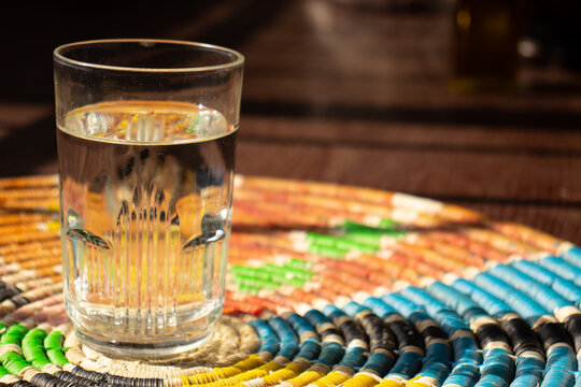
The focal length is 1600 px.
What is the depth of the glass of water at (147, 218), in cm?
63.4
